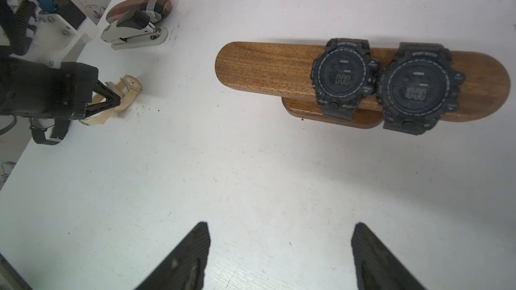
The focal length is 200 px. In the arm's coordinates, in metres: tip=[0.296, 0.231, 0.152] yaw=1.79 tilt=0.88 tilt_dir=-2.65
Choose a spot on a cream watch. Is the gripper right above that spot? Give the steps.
Cream watch: pixel (129, 84)
Where the gripper would land: (317, 217)
Offset right in the picture ≈ -0.321 m
Offset up in the picture ≈ 0.197 m
Picture right, in the arm's axes = (cos(yaw), sin(yaw)) = (cos(1.79), sin(1.79)) = (-0.217, 0.976)
Picture up, in the arm's axes = (-sin(yaw), cos(yaw)) = (-0.976, -0.217)
Move = offset right · picture right + offset up · picture up = -0.321 · (-0.217, 0.976) + 0.197 · (-0.976, -0.217) = (-0.123, -0.356) m
New position = tip + move = (0.296, 0.231) + (-0.123, -0.356) = (0.173, -0.125) m
Length of the move = √((-0.123)² + (-0.356)²) = 0.377 m
Lined up (within 0.02 m)? 0.377 ≥ 0.02, so no
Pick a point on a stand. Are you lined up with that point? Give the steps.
Stand: pixel (268, 69)
Where the gripper would land: (317, 217)
Offset right in the picture ≈ -0.030 m
Offset up in the picture ≈ 0.131 m
Picture right, in the arm's axes = (cos(yaw), sin(yaw)) = (cos(1.79), sin(1.79)) = (-0.217, 0.976)
Picture up, in the arm's axes = (-sin(yaw), cos(yaw)) = (-0.976, -0.217)
Move = offset right · picture right + offset up · picture up = -0.030 · (-0.217, 0.976) + 0.131 · (-0.976, -0.217) = (-0.121, -0.058) m
New position = tip + move = (0.296, 0.231) + (-0.121, -0.058) = (0.175, 0.173) m
Length of the move = √((-0.121)² + (-0.058)²) = 0.134 m
Lined up (within 0.02 m)? 0.134 ≥ 0.02, so no
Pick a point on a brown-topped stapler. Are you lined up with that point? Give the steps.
Brown-topped stapler: pixel (137, 23)
Where the gripper would land: (317, 217)
Offset right in the picture ≈ -0.305 m
Offset up in the picture ≈ 0.301 m
Picture right, in the arm's axes = (cos(yaw), sin(yaw)) = (cos(1.79), sin(1.79)) = (-0.217, 0.976)
Picture up, in the arm's axes = (-sin(yaw), cos(yaw)) = (-0.976, -0.217)
Move = offset right · picture right + offset up · picture up = -0.305 · (-0.217, 0.976) + 0.301 · (-0.976, -0.217) = (-0.228, -0.363) m
New position = tip + move = (0.296, 0.231) + (-0.228, -0.363) = (0.068, -0.132) m
Length of the move = √((-0.228)² + (-0.363)²) = 0.429 m
Lined up (within 0.02 m)? 0.429 ≥ 0.02, so no
